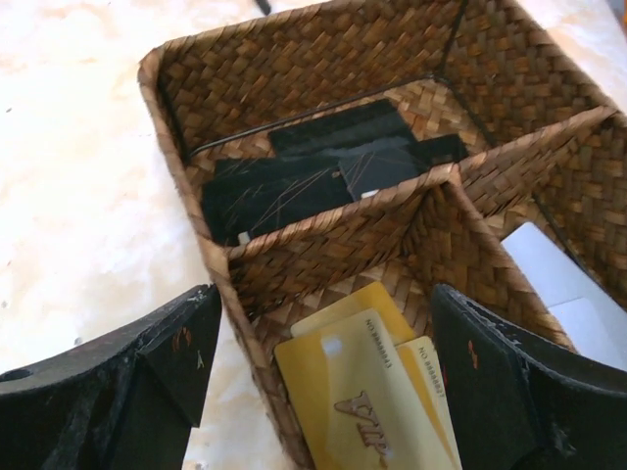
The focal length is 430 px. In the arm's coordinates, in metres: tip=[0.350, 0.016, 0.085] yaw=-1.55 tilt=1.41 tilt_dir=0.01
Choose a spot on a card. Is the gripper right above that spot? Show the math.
Card: at (361, 413)
Where the gripper would land: (316, 347)
Error right in the image ≈ 0.021 m
Error up in the image ≈ -0.028 m
Image right, in the arm's axes = (cos(yaw), sin(yaw)) = (cos(-1.55), sin(-1.55)) = (0.021, -1.000)
Image up, in the arm's axes = (-sin(yaw), cos(yaw)) = (1.000, 0.021)
Move = error right × image right + error up × image up = 0.021 × (0.021, -1.000) + (-0.028) × (1.000, 0.021) = (-0.028, -0.022) m
Goal = tip + move = (0.350, 0.016) + (-0.028, -0.022) = (0.322, -0.006) m
Distance to move = √((-0.028)² + (-0.022)²) = 0.036 m
Lined up (within 0.02 m)? 0.036 ≥ 0.02, so no
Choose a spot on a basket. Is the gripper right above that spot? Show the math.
Basket: at (563, 170)
Where the gripper would land: (316, 347)
Error right in the image ≈ 0.131 m
Error up in the image ≈ 0.089 m
Image right, in the arm's axes = (cos(yaw), sin(yaw)) = (cos(-1.55), sin(-1.55)) = (0.021, -1.000)
Image up, in the arm's axes = (-sin(yaw), cos(yaw)) = (1.000, 0.021)
Move = error right × image right + error up × image up = 0.131 × (0.021, -1.000) + 0.089 × (1.000, 0.021) = (0.092, -0.129) m
Goal = tip + move = (0.350, 0.016) + (0.092, -0.129) = (0.442, -0.113) m
Distance to move = √(0.092² + (-0.129)²) = 0.158 m
Lined up (within 0.02 m)? 0.158 ≥ 0.02, so no
